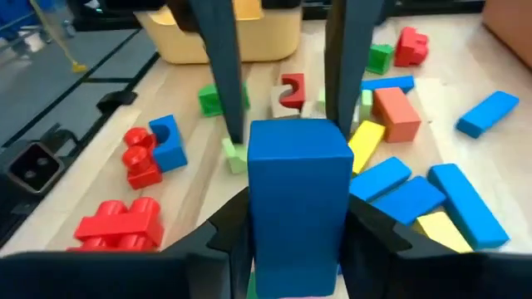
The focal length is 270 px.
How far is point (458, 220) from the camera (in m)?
0.218
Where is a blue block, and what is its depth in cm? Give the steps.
Position in the image: (300, 154)
Opposite edges: (251, 209), (348, 206)
Size in pixels = √((348 - 251)² + (209 - 206)²) = 97 px
Real size ≈ 2.9 cm
Depth = focal length · real size / size in pixels = 270 · 2.9 / 97 = 8.1 cm
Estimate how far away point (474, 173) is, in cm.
25.7
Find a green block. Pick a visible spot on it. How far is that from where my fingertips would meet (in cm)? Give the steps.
Where the fingertips would meet: at (294, 196), depth ≈ 10.9 cm
Green block: at (381, 51), depth ≈ 36.5 cm
Ahead = object depth - fingertip depth = 36.5 - 10.9 = 25.6 cm
Right of the fingertips ≈ 14.4 cm
Down from the fingertips ≈ -15.4 cm
Distance = √(ahead² + right² + down²) = √(25.6² + 14.4² + (-15.4)²) = 33.2 cm
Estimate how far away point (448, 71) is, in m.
0.370
